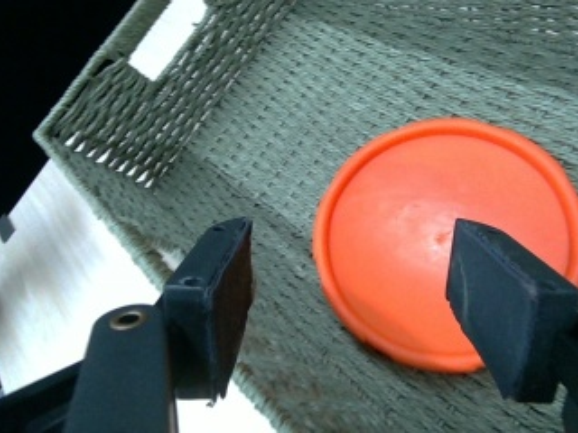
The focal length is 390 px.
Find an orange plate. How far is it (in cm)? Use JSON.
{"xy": [448, 168], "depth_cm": 24.5}
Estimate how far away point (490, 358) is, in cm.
8.2
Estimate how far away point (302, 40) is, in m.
0.369
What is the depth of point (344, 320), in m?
0.240
